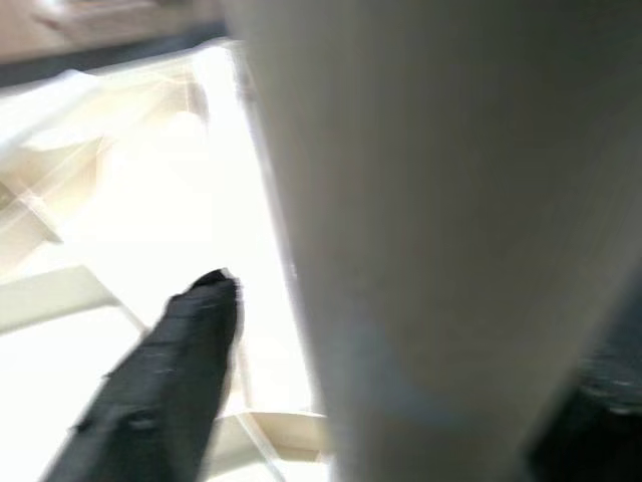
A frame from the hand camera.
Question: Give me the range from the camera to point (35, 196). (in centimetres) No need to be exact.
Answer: 33 centimetres.

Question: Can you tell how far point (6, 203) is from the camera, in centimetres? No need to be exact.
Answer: 32 centimetres.

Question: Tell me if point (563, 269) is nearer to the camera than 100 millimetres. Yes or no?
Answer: Yes.

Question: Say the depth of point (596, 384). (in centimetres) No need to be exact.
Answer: 6 centimetres.

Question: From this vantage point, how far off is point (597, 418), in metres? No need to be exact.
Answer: 0.06 metres.

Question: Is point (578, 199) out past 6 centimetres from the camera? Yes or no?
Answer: No.

